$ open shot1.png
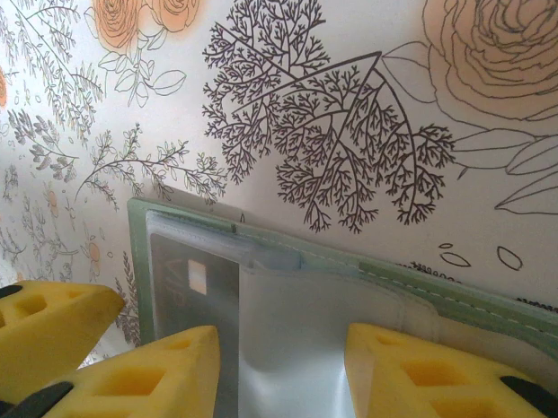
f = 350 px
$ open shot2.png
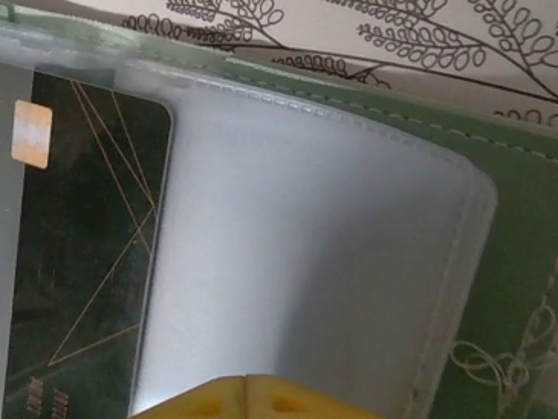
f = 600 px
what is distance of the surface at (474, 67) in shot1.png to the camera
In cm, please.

6.8 centimetres from the camera.

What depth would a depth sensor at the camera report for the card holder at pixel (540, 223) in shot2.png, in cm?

Maybe 8.8 centimetres.

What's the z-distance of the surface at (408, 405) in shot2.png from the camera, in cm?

Depth: 9.7 centimetres.

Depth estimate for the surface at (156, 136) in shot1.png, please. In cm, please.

Depth: 14.0 centimetres.

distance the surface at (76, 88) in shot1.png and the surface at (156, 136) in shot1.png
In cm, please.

Roughly 7.3 centimetres.

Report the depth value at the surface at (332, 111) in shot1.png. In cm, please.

About 8.9 centimetres.

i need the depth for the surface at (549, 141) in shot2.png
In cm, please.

It's 8.6 centimetres away.

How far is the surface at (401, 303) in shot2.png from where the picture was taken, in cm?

Approximately 9.3 centimetres.

